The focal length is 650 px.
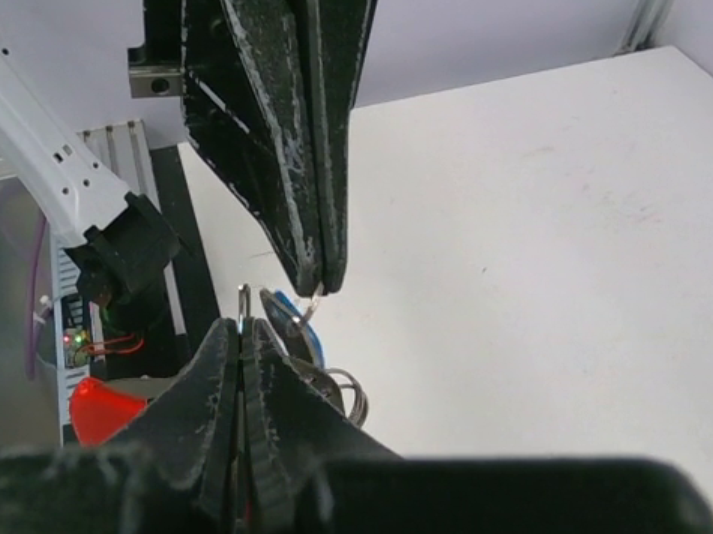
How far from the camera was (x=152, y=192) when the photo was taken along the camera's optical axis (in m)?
0.737

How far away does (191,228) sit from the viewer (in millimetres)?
705

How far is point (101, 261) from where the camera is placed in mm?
527

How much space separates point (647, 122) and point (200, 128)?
30.63 inches

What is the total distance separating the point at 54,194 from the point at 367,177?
1.248 ft

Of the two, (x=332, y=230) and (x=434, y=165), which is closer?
(x=332, y=230)

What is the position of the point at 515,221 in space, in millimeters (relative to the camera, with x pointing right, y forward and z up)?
(167, 735, 50)

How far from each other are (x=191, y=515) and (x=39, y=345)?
2.066ft

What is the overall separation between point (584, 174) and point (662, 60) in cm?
27.6

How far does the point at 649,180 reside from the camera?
788mm

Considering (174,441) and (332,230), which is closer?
(174,441)

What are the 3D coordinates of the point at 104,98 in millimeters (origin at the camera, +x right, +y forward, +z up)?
(-321, 780, 215)

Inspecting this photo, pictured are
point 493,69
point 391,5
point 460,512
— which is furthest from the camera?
point 493,69

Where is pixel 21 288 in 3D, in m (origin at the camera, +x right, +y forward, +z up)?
(-0.352, 0.634, -0.024)

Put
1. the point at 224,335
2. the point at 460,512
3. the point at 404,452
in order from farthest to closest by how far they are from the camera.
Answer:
the point at 404,452
the point at 224,335
the point at 460,512

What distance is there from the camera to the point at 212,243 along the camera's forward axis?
2.269 feet

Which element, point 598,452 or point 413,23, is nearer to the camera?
point 598,452

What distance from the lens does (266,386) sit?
101 millimetres

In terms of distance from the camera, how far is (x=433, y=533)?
32mm

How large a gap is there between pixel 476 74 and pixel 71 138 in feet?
2.048

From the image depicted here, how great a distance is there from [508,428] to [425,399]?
71 mm

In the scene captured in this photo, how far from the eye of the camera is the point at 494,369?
61.7 cm

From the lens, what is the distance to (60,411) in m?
0.552
